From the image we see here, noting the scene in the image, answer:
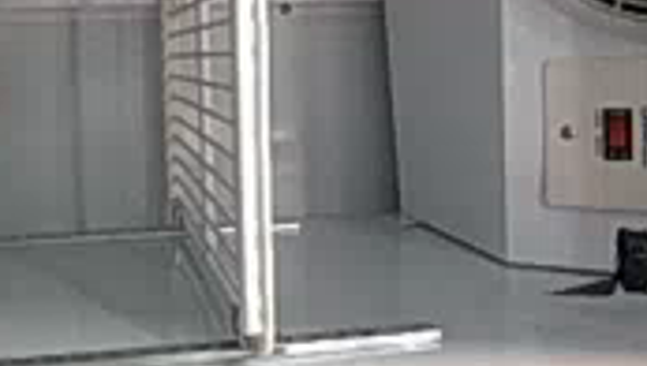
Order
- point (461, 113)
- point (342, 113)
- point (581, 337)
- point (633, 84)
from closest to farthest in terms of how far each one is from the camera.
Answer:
point (581, 337) → point (633, 84) → point (461, 113) → point (342, 113)

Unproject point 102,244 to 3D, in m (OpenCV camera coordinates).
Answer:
(-0.175, 0.049, 0.638)

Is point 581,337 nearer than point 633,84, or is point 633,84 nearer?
point 581,337

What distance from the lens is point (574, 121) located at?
542 millimetres

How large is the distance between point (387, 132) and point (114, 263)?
11.26 inches

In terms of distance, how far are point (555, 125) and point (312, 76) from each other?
0.25m

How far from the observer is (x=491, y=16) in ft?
1.83

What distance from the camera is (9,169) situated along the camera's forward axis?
0.67 m

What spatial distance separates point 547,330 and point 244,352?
0.16 m

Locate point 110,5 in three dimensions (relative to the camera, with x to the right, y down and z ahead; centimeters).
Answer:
(-18.0, -15.0, 66.0)

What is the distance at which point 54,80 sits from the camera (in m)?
0.67

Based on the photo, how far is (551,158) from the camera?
552 millimetres

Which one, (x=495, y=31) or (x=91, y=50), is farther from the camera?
(x=91, y=50)

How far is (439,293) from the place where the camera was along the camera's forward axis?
0.52m

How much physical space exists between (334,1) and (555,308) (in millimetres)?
340

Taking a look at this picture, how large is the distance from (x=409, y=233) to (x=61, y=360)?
35.3 centimetres

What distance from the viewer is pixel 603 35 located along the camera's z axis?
20.87 inches

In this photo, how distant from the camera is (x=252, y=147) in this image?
1.180ft

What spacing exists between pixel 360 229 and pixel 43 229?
27.1cm

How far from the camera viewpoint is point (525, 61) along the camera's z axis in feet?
1.79

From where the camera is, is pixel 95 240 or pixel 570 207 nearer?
pixel 570 207

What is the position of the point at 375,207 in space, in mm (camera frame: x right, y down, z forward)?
(45, 20, 762)

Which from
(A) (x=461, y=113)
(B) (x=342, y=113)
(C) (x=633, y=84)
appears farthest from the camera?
(B) (x=342, y=113)
